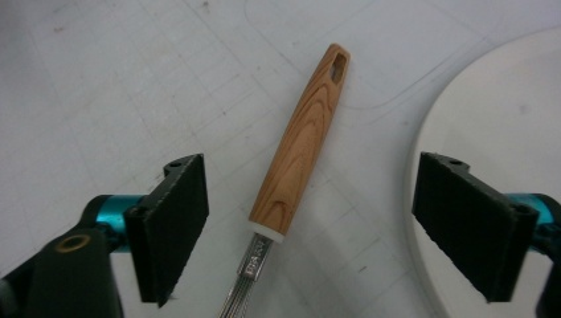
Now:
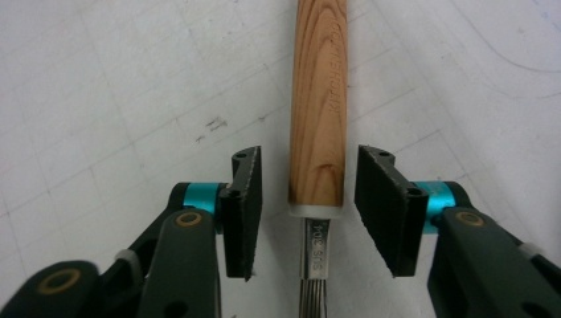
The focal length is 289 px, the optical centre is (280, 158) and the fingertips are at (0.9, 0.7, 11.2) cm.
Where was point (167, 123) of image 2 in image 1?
[127, 182]
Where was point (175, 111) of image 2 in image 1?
[133, 173]
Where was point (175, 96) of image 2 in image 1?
[133, 162]
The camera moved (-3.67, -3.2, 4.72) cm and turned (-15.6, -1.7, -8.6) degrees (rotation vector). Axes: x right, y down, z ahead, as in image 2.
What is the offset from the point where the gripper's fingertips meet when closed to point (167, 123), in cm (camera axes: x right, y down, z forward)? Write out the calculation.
Same point in image 1: (127, 182)
Lens distortion: small
Corrected for the turn = (127, 182) rotated by (15.6, 1.7, 8.6) degrees = (138, 80)
Shift in y = 80 - 123 = -43 px
Pixels from centre = 80 - 158 = -78 px
Depth = (focal length × move down - pixels from centre × move ahead) / shift = (289 × (-3.2) - (-78) × 4.72) / (-43) = (-924.8 - (-368.16)) / (-43) = -556.64 / (-43) = 12.9 cm
Right of the camera = (x - centre x) × depth / focal length = (167 - 280) × 12.9 / 289 = -5.0 cm
Down from the camera = (y - centre y) × depth / focal length = (123 - 158) × 12.9 / 289 = -1.6 cm
From the fingertips = (right, down, depth) - fingertips = (-5.0, -1.6, 12.9) - (0.9, 0.7, 11.2) = (-5.9, -2.3, 1.7) cm
Would closing now pinch that exact spot? no
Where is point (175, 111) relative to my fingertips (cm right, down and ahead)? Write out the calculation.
Same point in image 1: (133, 173)
Lens distortion: small
Corrected for the turn = (133, 173) rotated by (15.6, 1.7, 8.6) degrees = (144, 72)
Shift in y = 72 - 111 = -39 px
Pixels from centre = 72 - 158 = -86 px
Depth = (focal length × move down - pixels from centre × move ahead) / shift = (289 × (-3.2) - (-86) × 4.72) / (-39) = (-924.8 - (-405.92)) / (-39) = -518.88 / (-39) = 13.3 cm
Right of the camera = (x - centre x) × depth / focal length = (175 - 280) × 13.3 / 289 = -4.8 cm
Down from the camera = (y - centre y) × depth / focal length = (111 - 158) × 13.3 / 289 = -2.2 cm
From the fingertips = (right, down, depth) - fingertips = (-4.8, -2.2, 13.3) - (0.9, 0.7, 11.2) = (-5.7, -2.9, 2.1) cm
Would closing now pinch that exact spot? no
